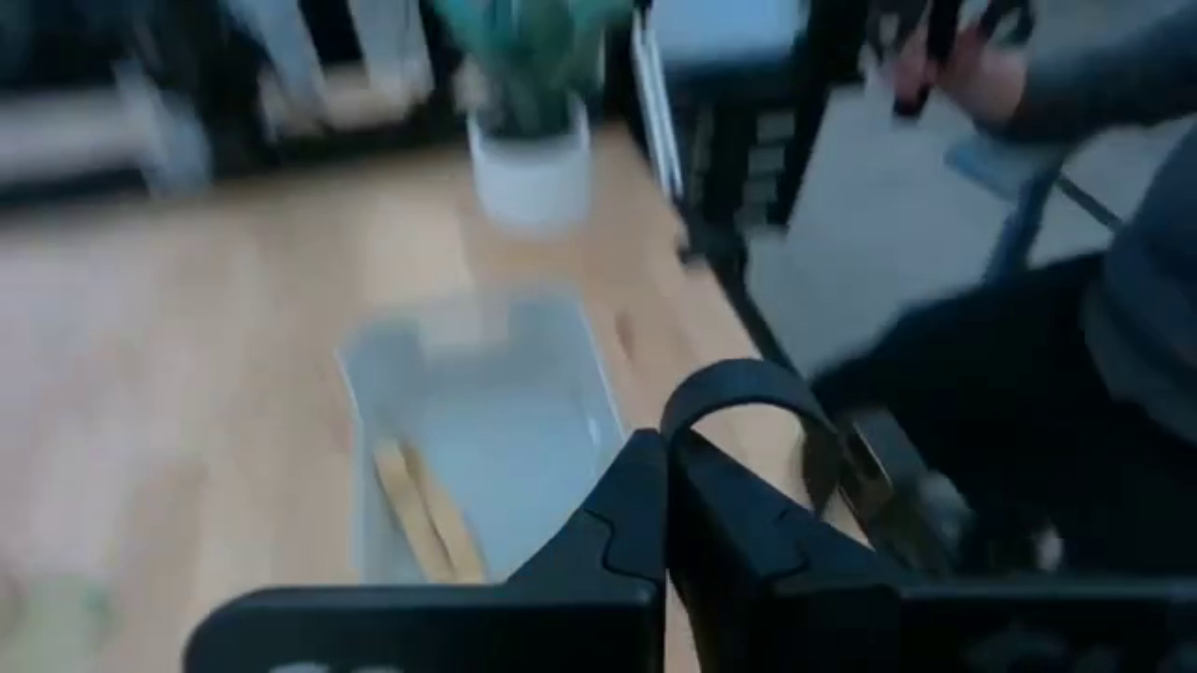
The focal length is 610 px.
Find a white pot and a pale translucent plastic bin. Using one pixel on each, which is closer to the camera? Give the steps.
White pot: pixel (530, 171), depth ≈ 46.3 cm
Pale translucent plastic bin: pixel (475, 380), depth ≈ 39.1 cm
Comparison: 39.1 < 46.3
Answer: pale translucent plastic bin
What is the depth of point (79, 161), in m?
0.548
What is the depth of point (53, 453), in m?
0.377
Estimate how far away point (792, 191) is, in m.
0.719
